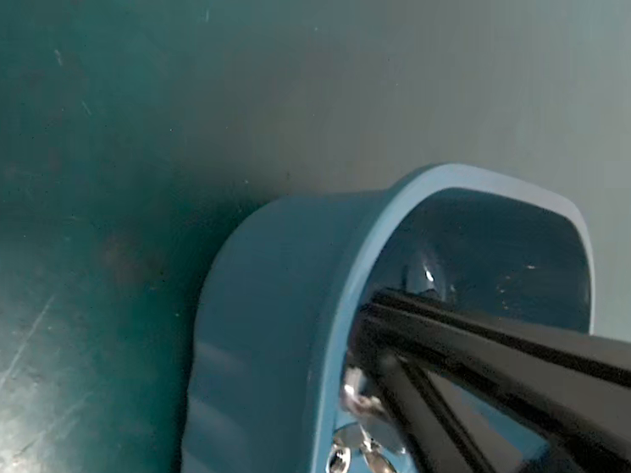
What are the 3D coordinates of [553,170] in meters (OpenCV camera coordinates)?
(0.139, -0.035, 0.363)

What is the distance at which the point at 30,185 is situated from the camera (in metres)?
0.128

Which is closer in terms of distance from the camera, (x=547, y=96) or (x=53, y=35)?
(x=53, y=35)

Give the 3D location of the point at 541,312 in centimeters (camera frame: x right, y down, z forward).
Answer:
(9.0, 3.0, 24.2)

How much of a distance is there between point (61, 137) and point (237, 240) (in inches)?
2.13

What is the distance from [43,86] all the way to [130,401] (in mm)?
81

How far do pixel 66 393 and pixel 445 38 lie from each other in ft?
0.675

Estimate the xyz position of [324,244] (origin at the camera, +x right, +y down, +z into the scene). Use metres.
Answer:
(0.001, 0.002, 0.135)

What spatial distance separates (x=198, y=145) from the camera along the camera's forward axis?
0.537 ft

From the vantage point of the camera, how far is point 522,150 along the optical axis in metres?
0.328

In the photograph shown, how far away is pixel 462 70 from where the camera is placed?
0.273 metres

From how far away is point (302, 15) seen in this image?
0.192 metres

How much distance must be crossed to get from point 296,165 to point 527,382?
9.5 centimetres

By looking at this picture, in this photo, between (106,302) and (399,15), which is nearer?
(106,302)

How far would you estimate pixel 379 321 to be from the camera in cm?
16.4

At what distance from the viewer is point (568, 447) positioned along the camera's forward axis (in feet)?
0.458

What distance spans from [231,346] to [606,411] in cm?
8.8

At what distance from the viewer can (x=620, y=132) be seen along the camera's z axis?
0.451 metres

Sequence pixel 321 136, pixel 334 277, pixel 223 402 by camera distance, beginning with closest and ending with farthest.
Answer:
1. pixel 334 277
2. pixel 223 402
3. pixel 321 136

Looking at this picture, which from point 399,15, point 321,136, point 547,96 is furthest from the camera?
point 547,96

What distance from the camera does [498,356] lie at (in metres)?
0.151

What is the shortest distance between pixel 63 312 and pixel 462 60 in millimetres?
207

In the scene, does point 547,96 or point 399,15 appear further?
point 547,96
